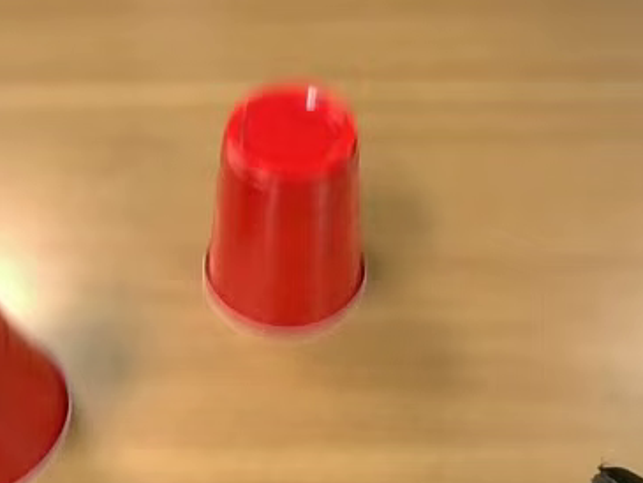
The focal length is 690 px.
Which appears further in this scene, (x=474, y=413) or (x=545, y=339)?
(x=545, y=339)

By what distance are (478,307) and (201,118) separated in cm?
22.8

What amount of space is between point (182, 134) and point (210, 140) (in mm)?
20

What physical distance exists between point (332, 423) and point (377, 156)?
194 mm

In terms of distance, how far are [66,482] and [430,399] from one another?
193mm

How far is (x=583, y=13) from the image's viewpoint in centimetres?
58.0

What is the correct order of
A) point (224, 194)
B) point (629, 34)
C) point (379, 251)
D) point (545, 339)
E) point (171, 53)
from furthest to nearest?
point (629, 34) → point (171, 53) → point (379, 251) → point (545, 339) → point (224, 194)

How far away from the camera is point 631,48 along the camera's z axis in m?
0.557

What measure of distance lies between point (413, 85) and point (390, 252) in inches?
6.05

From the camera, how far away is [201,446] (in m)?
0.344

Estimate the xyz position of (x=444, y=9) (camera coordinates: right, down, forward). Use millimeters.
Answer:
(99, -189, 572)

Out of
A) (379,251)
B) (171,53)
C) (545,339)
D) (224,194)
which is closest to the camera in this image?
(224,194)

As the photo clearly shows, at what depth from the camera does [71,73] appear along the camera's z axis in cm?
50.2

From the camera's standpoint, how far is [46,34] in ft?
1.728

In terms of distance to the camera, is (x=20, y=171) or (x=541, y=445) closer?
(x=541, y=445)

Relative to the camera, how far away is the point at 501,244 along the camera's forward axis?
435 mm

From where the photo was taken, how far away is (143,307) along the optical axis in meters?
0.388

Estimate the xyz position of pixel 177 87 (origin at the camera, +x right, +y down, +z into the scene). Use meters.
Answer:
(-0.107, -0.114, 0.499)

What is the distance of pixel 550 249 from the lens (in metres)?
0.435

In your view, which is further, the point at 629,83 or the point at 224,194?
the point at 629,83

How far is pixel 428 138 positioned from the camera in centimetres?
48.5

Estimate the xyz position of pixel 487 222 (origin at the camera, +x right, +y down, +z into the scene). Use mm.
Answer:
(103, -12, 444)

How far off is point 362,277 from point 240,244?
9.3 cm
